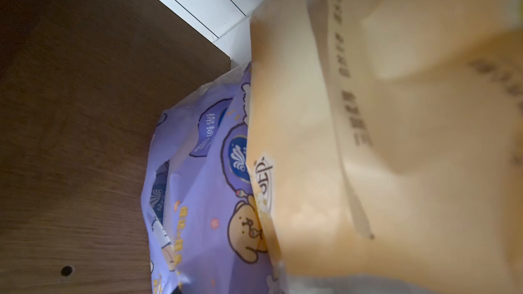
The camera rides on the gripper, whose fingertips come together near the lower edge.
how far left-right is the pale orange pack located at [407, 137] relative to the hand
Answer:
Right: 0.033m
